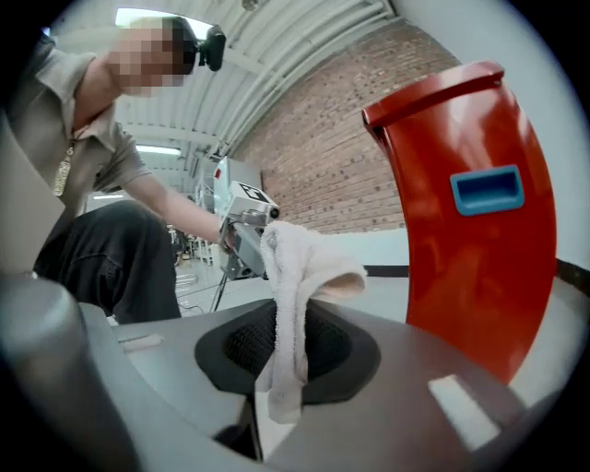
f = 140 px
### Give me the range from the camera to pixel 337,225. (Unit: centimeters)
It's roughly 126.3 centimeters from the lens.

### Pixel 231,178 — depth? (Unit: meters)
It's roughly 1.654 meters from the lens.

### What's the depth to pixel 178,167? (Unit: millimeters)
Roughly 3274 millimeters.

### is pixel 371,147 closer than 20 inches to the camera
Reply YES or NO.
NO

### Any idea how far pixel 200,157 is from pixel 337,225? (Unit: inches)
I'd say 144.4 inches.

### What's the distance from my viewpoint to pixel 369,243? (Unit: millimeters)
1048 millimeters, roughly.

